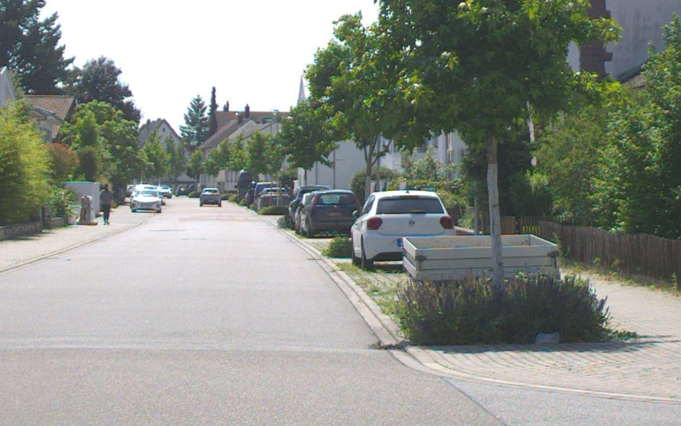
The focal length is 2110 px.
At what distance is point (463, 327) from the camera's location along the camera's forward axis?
20899 millimetres

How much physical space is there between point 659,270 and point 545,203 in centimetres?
1716

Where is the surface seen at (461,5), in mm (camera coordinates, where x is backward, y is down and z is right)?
(-21670, -2118, 1240)

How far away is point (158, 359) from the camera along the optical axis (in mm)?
19634

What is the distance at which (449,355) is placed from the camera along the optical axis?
2072 centimetres

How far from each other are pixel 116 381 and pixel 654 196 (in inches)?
670

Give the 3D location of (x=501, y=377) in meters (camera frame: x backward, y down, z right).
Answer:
(-18.25, 1.41, 1.39)

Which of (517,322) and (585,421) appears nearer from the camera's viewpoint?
(585,421)

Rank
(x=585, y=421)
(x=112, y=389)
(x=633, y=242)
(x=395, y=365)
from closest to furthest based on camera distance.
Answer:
(x=585, y=421) < (x=112, y=389) < (x=395, y=365) < (x=633, y=242)

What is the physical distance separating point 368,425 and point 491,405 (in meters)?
1.91

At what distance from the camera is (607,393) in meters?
16.7

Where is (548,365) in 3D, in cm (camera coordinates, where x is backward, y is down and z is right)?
(-1914, 137, 189)

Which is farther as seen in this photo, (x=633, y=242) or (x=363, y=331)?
(x=633, y=242)

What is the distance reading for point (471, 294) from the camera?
936 inches

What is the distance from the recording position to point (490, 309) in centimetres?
2089

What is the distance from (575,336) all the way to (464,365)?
6.32ft

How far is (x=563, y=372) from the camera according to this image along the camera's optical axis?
18494 millimetres

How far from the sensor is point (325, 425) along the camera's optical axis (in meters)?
13.7

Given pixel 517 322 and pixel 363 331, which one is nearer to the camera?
pixel 517 322

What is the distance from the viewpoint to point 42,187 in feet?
202

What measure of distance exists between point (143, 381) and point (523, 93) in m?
6.10

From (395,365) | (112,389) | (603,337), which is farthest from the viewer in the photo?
(603,337)

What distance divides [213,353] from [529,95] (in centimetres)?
417
